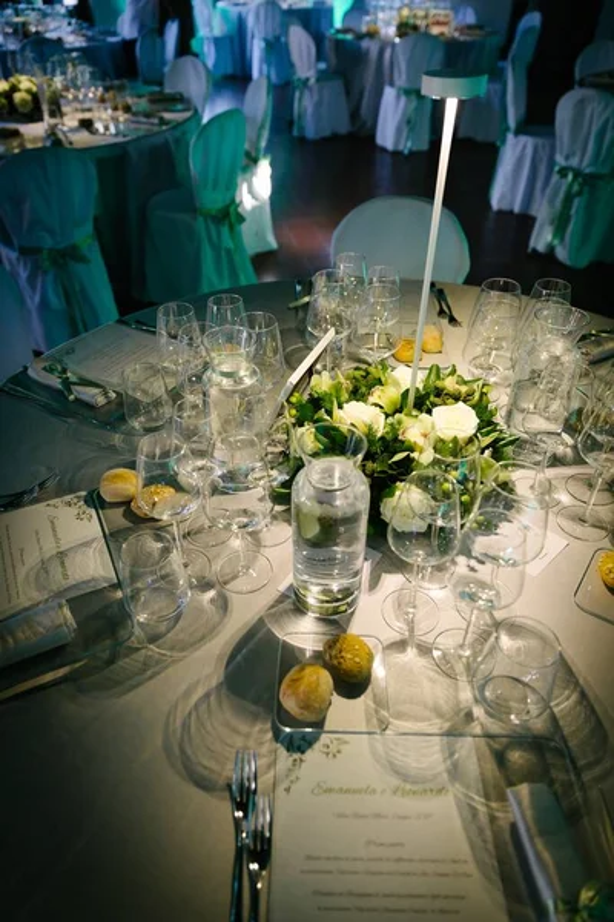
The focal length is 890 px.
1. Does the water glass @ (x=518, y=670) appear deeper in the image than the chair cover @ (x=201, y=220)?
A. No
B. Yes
A. No
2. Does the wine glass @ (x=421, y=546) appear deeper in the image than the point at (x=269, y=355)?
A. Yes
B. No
B. No
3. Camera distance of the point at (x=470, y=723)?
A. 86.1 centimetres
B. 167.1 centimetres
A. 86.1 centimetres
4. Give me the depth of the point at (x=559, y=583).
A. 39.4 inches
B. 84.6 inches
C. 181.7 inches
A. 39.4 inches
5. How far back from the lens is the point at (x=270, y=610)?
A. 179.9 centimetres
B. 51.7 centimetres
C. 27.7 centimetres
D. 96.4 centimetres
D. 96.4 centimetres
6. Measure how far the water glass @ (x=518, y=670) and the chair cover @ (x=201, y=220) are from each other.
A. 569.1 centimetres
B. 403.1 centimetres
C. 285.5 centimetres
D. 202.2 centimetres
D. 202.2 centimetres
